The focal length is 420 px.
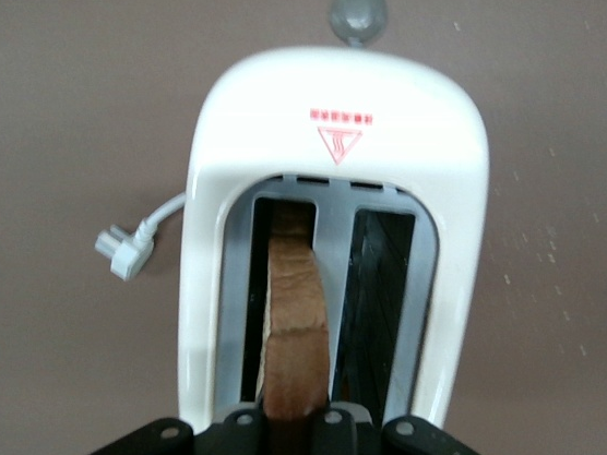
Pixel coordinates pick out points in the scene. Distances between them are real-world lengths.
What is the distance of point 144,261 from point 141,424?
0.161m

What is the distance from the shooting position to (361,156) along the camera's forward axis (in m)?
0.164

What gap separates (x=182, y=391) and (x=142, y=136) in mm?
209

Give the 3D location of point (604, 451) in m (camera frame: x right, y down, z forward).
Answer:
(0.270, 0.201, 0.365)

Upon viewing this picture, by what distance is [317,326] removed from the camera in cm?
13.1

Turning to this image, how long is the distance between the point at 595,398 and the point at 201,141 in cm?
39.3

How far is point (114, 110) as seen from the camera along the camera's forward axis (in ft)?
1.074

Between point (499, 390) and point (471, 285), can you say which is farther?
point (499, 390)

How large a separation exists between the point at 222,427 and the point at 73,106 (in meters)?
0.300

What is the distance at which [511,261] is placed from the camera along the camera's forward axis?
13.11 inches

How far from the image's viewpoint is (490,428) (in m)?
0.367

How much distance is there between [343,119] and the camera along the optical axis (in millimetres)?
161

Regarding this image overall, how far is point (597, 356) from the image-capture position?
1.134ft

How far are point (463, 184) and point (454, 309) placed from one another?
53 millimetres

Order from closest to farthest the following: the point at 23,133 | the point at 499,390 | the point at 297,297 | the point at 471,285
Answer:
the point at 297,297 → the point at 471,285 → the point at 23,133 → the point at 499,390

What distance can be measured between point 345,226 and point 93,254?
0.855 feet

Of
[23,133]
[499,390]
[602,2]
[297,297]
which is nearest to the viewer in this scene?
[297,297]

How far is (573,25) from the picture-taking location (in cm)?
29.3

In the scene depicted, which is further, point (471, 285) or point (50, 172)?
point (50, 172)

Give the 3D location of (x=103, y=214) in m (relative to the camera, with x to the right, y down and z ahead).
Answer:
(-0.160, -0.011, 0.346)

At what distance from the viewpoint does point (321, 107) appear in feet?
0.528

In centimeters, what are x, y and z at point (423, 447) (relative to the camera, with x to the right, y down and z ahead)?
(2.9, 5.4, 10.1)
